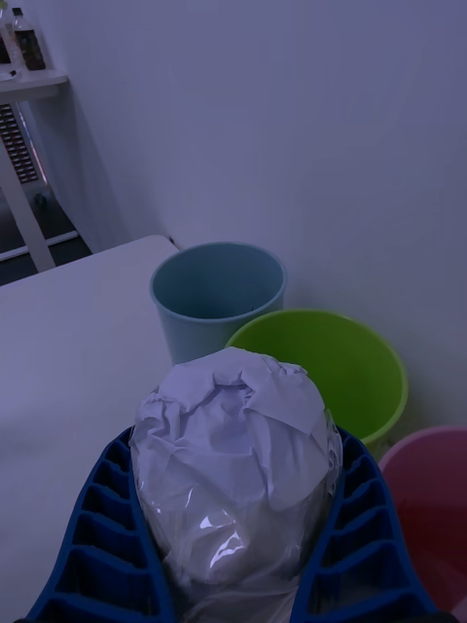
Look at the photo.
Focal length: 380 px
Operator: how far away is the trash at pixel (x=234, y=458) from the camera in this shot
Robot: about 9.1 cm
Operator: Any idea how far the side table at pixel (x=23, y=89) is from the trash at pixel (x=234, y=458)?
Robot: about 173.5 cm
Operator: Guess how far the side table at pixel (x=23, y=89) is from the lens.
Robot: about 139.0 cm
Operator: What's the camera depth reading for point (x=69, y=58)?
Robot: about 125.0 cm
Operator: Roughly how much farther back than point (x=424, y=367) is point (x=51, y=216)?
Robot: about 270.0 cm
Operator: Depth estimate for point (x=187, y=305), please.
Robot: about 56.9 cm
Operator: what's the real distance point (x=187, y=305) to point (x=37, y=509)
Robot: about 33.0 cm
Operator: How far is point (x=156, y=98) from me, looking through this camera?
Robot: about 78.2 cm
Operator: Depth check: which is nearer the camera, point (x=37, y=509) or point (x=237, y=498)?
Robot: point (x=237, y=498)
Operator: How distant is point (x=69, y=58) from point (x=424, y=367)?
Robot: about 143.4 cm
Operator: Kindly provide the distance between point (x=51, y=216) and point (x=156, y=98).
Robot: about 271.2 cm
